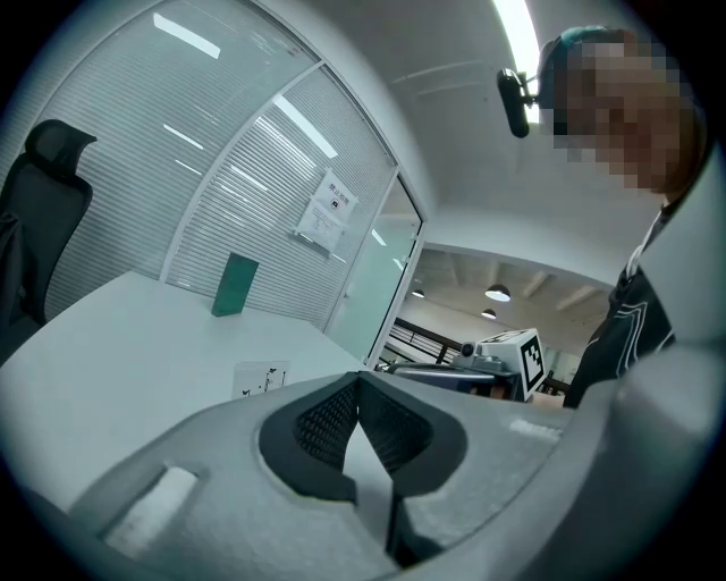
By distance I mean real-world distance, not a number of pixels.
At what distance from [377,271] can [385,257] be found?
19.6 centimetres

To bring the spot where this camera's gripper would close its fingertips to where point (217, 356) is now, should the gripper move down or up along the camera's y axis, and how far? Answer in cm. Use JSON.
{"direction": "down", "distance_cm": 12.8}

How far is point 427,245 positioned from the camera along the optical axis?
2.41 metres

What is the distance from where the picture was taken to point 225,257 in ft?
2.36

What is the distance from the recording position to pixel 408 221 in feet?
6.67

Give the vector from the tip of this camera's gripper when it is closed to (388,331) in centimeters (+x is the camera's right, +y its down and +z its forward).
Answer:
(34.6, 50.7, 200.7)

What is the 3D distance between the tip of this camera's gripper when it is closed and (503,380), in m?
0.14

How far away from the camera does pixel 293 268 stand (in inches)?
40.37

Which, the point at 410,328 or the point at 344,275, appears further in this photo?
the point at 410,328

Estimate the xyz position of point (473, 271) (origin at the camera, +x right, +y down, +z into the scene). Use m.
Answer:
(3.344, -0.476, 4.531)

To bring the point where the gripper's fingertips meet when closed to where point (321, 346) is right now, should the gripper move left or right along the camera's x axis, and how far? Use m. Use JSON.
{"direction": "left", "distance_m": 0.197}

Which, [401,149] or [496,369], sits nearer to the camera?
[496,369]

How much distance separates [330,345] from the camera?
2.833ft

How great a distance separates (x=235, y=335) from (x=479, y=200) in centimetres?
316.1

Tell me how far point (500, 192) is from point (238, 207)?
3209 millimetres

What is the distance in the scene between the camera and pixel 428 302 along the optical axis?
18.501ft

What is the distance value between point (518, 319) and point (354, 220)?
595.9 cm

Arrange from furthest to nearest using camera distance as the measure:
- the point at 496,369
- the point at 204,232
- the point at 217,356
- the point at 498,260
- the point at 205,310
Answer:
the point at 498,260 > the point at 204,232 > the point at 205,310 > the point at 217,356 > the point at 496,369

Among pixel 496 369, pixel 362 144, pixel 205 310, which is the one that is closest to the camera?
pixel 496 369

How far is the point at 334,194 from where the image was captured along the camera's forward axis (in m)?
1.09

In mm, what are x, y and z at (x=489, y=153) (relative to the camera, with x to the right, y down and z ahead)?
(1758, -1834, 1644)

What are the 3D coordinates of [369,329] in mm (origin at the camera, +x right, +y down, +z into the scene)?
(99, 482, 1933)

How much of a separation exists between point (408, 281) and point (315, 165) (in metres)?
1.72

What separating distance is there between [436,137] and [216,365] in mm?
3083

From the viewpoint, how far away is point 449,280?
5423mm

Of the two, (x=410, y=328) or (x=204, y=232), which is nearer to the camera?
(x=204, y=232)

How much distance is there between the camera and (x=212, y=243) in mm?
659
